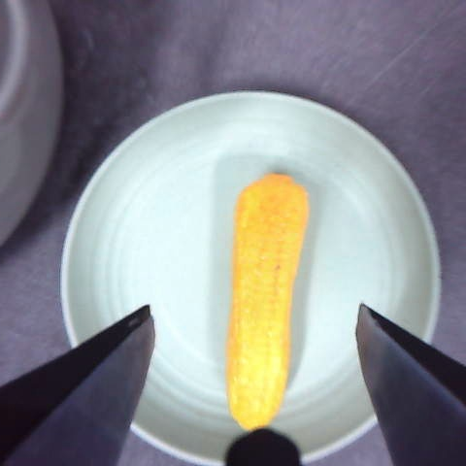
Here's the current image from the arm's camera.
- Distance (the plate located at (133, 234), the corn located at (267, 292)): 3.5 inches
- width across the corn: 1.2 inches
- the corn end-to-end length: 5.3 inches
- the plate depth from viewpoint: 10.0 inches
